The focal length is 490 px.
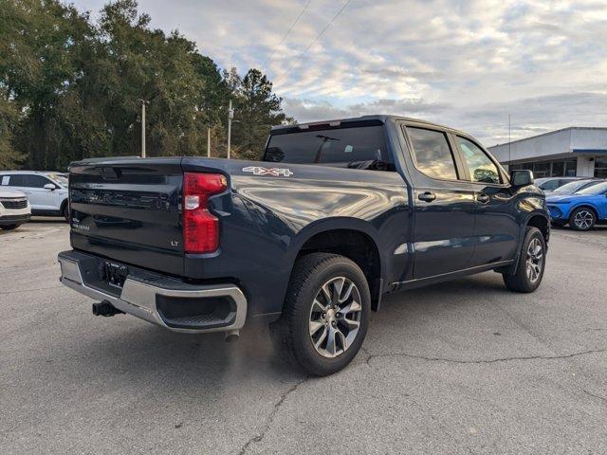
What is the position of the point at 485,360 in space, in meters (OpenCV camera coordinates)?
(1.46, 1.07, 3.90)

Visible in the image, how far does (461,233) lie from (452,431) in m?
2.30

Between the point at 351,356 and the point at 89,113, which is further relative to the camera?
the point at 89,113

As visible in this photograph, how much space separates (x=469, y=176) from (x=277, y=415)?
3.21 metres

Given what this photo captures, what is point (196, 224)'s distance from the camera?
9.37 feet

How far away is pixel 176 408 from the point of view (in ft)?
10.2

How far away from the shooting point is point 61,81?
3108 centimetres

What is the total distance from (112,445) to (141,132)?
36.3 meters

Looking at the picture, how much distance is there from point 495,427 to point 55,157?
3539 cm

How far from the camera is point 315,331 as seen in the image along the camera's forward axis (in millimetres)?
3500

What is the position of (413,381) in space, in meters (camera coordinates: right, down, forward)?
(0.80, 1.11, 3.51)

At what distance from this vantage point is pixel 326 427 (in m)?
2.90

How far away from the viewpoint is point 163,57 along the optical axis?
1463 inches

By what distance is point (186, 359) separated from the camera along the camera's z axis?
3895 mm

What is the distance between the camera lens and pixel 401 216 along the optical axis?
4.04 m

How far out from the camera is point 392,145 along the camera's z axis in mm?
4211

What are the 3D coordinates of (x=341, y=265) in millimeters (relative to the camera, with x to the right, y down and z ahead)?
(280, 280, 3539)

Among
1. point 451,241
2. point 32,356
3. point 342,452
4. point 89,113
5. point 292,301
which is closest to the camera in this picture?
point 342,452

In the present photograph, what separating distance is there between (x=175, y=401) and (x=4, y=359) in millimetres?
1656

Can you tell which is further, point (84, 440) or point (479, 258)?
point (479, 258)

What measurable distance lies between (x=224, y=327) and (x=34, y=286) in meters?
4.52

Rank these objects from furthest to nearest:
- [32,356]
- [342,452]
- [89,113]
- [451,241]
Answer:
[89,113] → [451,241] → [32,356] → [342,452]

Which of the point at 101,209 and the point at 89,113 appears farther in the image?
the point at 89,113
